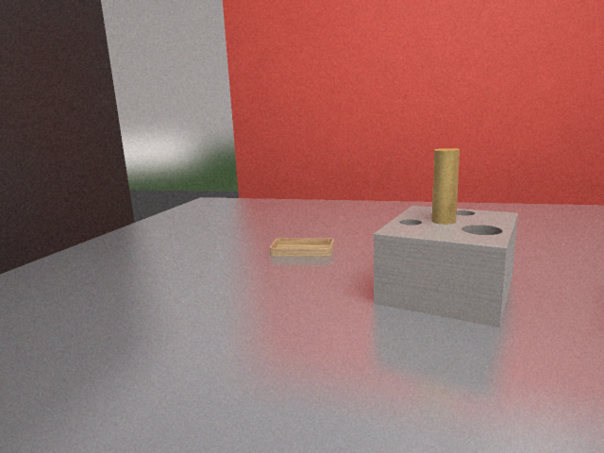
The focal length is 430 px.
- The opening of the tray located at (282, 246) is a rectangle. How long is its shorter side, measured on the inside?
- roughly 39 mm
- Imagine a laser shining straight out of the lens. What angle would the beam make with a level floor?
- roughly 15 deg
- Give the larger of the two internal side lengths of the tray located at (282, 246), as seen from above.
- roughly 70 mm
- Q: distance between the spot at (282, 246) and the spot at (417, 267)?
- roughly 226 mm
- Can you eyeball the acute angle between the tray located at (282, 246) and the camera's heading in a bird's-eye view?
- roughly 80 deg
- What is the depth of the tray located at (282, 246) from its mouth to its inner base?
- roughly 8 mm
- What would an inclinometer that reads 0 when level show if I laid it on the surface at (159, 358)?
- roughly 0 deg
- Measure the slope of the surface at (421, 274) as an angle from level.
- roughly 90 deg
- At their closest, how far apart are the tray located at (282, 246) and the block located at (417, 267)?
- roughly 90 mm
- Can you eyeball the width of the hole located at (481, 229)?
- roughly 32 mm
